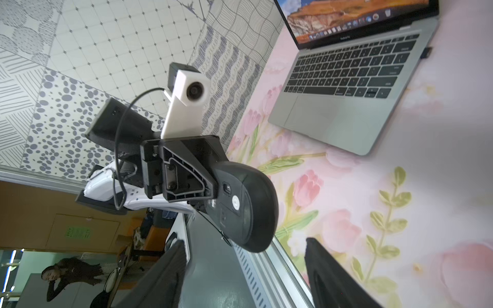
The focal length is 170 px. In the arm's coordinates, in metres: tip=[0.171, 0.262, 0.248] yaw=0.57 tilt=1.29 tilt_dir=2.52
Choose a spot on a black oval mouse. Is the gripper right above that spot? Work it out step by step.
Black oval mouse: at (248, 208)
Going straight down, the gripper lands at: (399, 271)
Gap right in the picture ≈ -0.009 m
Gap up in the picture ≈ 0.025 m
Picture right, in the arm's axes = (cos(yaw), sin(yaw)) = (cos(0.57), sin(0.57)) = (0.842, 0.540)
Picture up, in the arm's axes = (-sin(yaw), cos(yaw)) = (-0.540, 0.842)
Move = gap right × picture right + gap up × picture up = -0.009 × (0.842, 0.540) + 0.025 × (-0.540, 0.842) = (-0.021, 0.016) m
Target = tip + move = (0.171, 0.262) + (-0.021, 0.016) = (0.150, 0.278) m
Distance to move = √((-0.021)² + 0.016²) = 0.026 m
Lined up (within 0.02 m)? 0.026 ≥ 0.02, so no
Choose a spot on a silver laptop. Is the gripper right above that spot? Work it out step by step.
Silver laptop: at (333, 117)
Going straight down, the gripper lands at: (399, 271)
Gap right in the picture ≈ 0.001 m
Gap up in the picture ≈ 0.241 m
Picture right, in the arm's axes = (cos(yaw), sin(yaw)) = (cos(0.57), sin(0.57)) = (0.842, 0.540)
Picture up, in the arm's axes = (-sin(yaw), cos(yaw)) = (-0.540, 0.842)
Move = gap right × picture right + gap up × picture up = 0.001 × (0.842, 0.540) + 0.241 × (-0.540, 0.842) = (-0.129, 0.203) m
Target = tip + move = (0.171, 0.262) + (-0.129, 0.203) = (0.042, 0.465) m
Distance to move = √((-0.129)² + 0.203²) = 0.241 m
Lined up (within 0.02 m)? 0.241 ≥ 0.02, so no
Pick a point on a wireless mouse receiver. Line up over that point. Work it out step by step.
Wireless mouse receiver: at (427, 52)
Going straight down, the gripper lands at: (399, 271)
Gap right in the picture ≈ 0.149 m
Gap up in the picture ≈ 0.244 m
Picture right, in the arm's axes = (cos(yaw), sin(yaw)) = (cos(0.57), sin(0.57)) = (0.842, 0.540)
Picture up, in the arm's axes = (-sin(yaw), cos(yaw)) = (-0.540, 0.842)
Move = gap right × picture right + gap up × picture up = 0.149 × (0.842, 0.540) + 0.244 × (-0.540, 0.842) = (-0.006, 0.286) m
Target = tip + move = (0.171, 0.262) + (-0.006, 0.286) = (0.165, 0.548) m
Distance to move = √((-0.006)² + 0.286²) = 0.286 m
Lined up already (within 0.02 m)? 0.286 ≥ 0.02, so no
